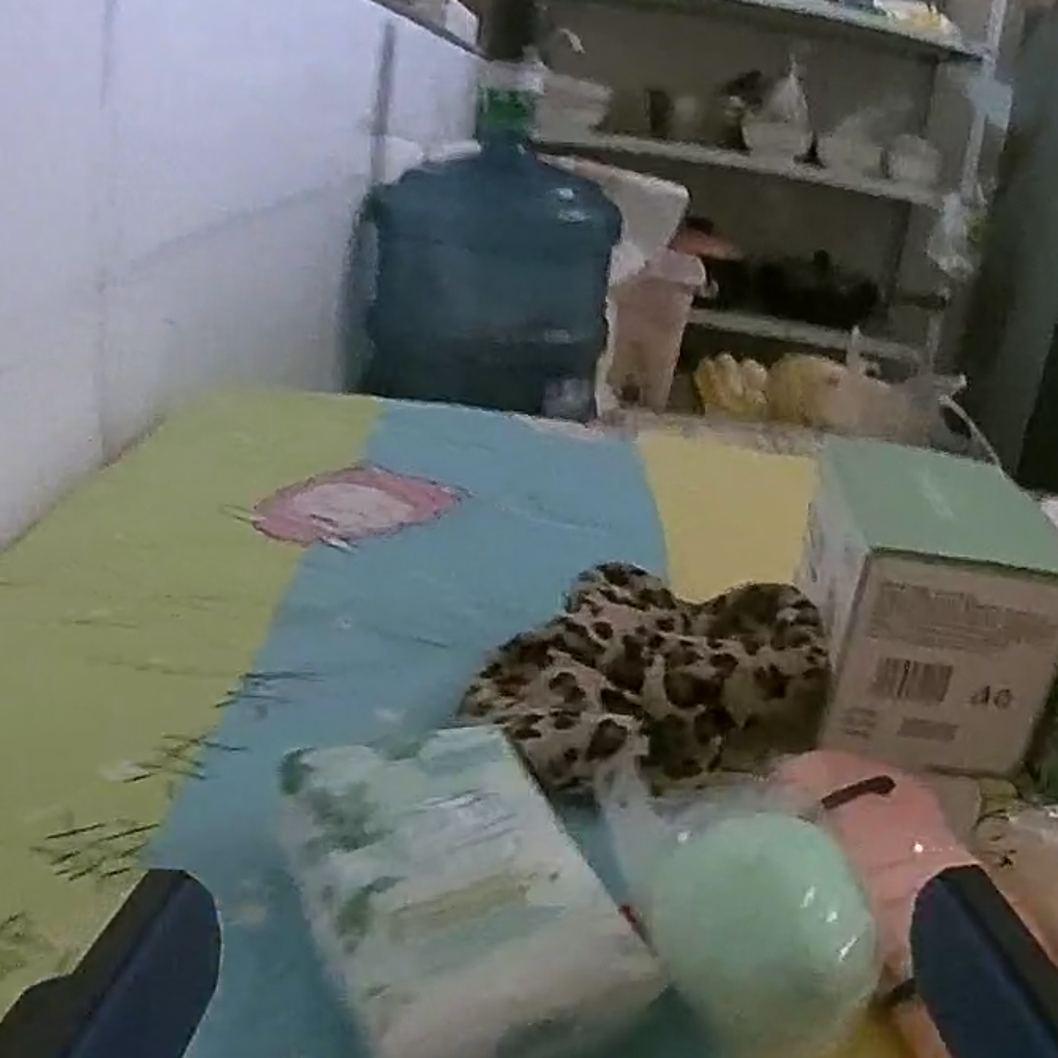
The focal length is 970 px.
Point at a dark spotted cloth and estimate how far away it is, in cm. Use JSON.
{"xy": [653, 679], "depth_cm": 24.0}
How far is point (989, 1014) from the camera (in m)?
0.087
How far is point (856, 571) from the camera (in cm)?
24.0
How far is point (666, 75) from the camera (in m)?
1.941
